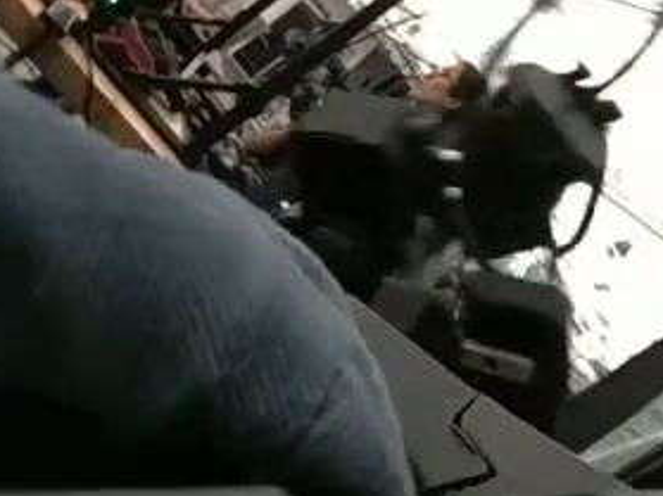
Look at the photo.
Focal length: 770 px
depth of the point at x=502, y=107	0.346 metres
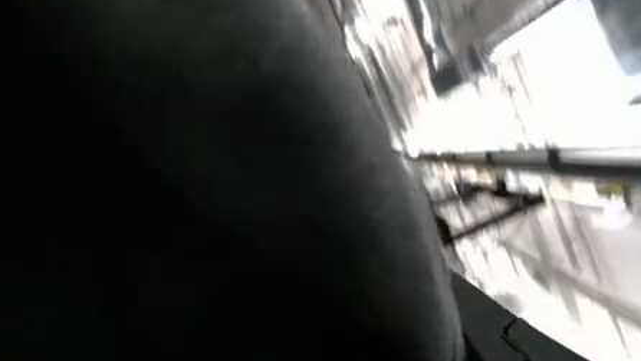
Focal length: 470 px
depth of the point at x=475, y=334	0.066 metres
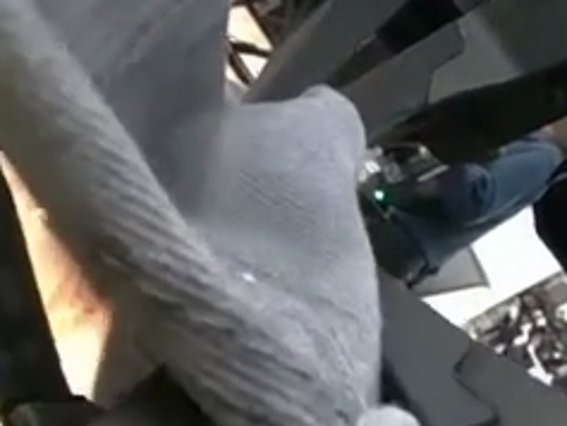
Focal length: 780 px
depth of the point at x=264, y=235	0.079 metres
